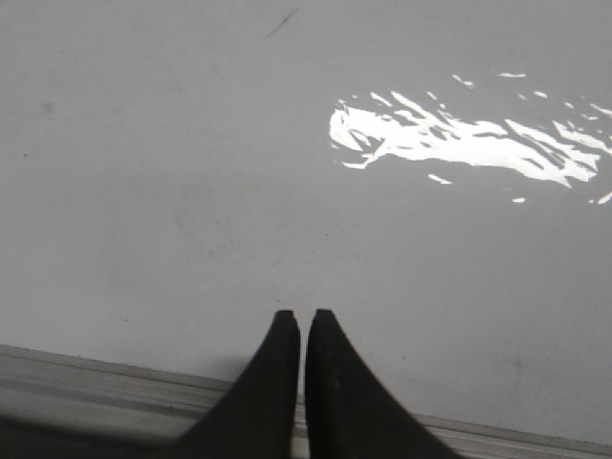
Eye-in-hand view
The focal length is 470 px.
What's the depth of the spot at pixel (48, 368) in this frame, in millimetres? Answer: 143 mm.
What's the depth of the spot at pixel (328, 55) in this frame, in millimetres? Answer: 171 mm.
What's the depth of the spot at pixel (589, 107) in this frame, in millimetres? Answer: 171 mm.
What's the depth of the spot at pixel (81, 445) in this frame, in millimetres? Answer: 133 mm.
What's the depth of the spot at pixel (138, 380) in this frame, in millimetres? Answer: 145 mm.
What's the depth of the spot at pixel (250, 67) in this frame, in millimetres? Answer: 169 mm.
